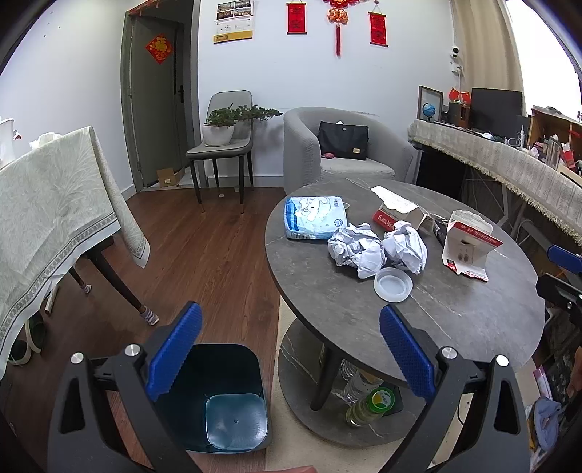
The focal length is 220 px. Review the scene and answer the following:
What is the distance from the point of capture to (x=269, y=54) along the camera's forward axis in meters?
1.22

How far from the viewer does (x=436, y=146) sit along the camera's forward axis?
116.0cm

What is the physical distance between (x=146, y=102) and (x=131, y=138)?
419mm

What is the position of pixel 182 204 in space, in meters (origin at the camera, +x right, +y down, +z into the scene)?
(-0.839, -0.289, 1.604)

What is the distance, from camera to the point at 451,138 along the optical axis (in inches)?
38.44

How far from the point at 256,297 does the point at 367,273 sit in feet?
2.33

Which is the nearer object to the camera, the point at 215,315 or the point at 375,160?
the point at 215,315

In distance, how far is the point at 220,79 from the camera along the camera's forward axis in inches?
52.85

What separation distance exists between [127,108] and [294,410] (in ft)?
8.34

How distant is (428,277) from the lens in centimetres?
21.7

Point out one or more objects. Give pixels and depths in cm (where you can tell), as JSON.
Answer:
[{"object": "blue tissue pack", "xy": [314, 217], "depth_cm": 27.9}, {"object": "dark blue bin", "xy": [219, 401], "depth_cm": 49.7}, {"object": "clear plastic lid", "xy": [393, 284]}, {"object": "cloth-covered table", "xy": [47, 203]}, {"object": "grey armchair", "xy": [389, 145], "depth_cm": 116.7}, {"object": "open red box", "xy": [396, 214]}]

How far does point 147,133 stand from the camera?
181.0 centimetres

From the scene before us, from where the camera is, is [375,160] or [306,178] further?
[375,160]

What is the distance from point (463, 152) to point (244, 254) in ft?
4.39

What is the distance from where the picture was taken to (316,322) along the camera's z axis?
0.18 metres

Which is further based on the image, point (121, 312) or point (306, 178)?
point (306, 178)

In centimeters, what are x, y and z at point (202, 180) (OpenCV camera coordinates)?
(-77.2, -53.7, 183.8)

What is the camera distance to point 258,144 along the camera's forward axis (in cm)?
164.3
